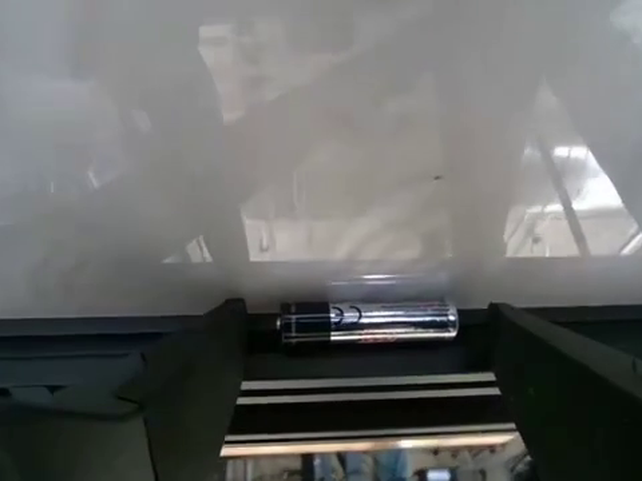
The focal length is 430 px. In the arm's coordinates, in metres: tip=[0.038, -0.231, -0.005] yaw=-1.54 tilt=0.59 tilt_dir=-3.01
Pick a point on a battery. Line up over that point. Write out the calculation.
Battery: at (317, 322)
Spot straight below the gripper: (353, 320)
Gap right in the picture ≈ -0.010 m
Gap up in the picture ≈ 0.008 m
Picture right, in the arm's axes = (cos(yaw), sin(yaw)) = (cos(-1.54), sin(-1.54)) = (0.031, -1.000)
Picture up, in the arm's axes = (-sin(yaw), cos(yaw)) = (1.000, 0.031)
Move = gap right × picture right + gap up × picture up = -0.010 × (0.031, -1.000) + 0.008 × (1.000, 0.031) = (0.008, 0.010) m
New position = tip + move = (0.038, -0.231) + (0.008, 0.010) = (0.046, -0.221) m
Distance to move = √(0.008² + 0.010²) = 0.013 m
Lined up before the move (within 0.02 m)? 0.013 < 0.02, so yes
